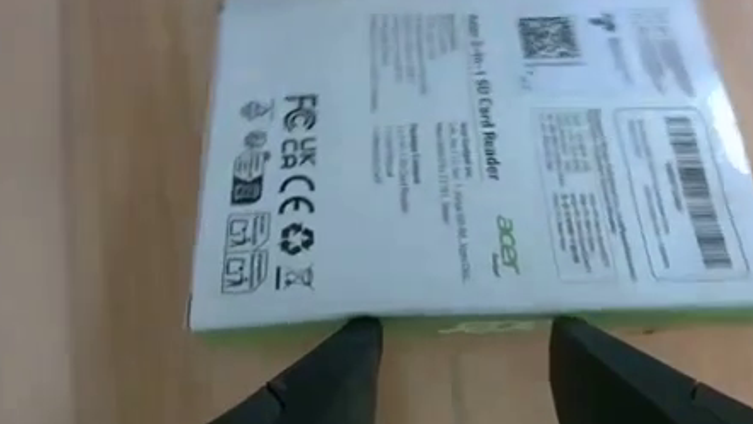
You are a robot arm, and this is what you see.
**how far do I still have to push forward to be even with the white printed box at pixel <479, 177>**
roughly 0.020 m

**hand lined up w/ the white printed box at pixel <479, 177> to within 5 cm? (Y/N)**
Y

